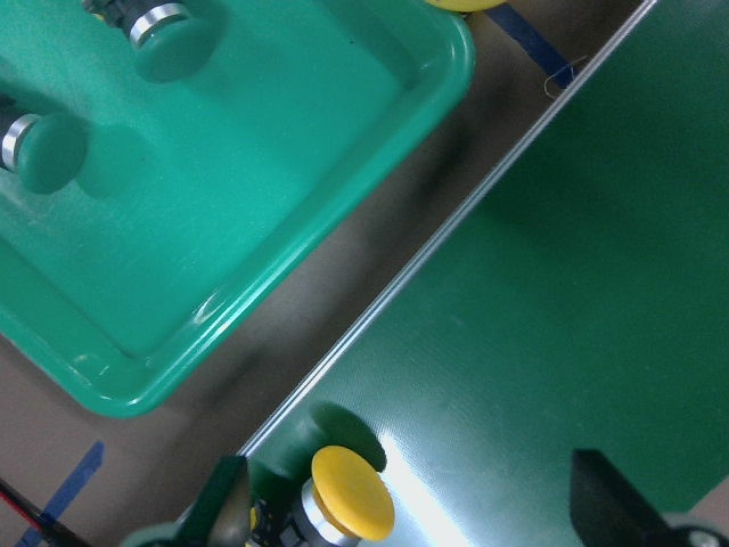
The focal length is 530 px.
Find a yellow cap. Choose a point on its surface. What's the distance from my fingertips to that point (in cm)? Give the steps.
Where the fingertips would meet: at (405, 464), depth ≈ 16.0 cm
Yellow cap: at (355, 498), depth ≈ 20.2 cm
Forward = object depth - fingertip depth = 20.2 - 16.0 = 4.2 cm
Right of the fingertips ≈ -1.6 cm
Down from the fingertips ≈ 2.8 cm
Straight-line distance = √(forward² + right² + down²) = √(4.2² + (-1.6)² + 2.8²) = 5.3 cm
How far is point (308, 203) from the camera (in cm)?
25.5
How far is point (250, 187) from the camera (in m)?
0.260
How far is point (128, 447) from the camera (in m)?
0.286
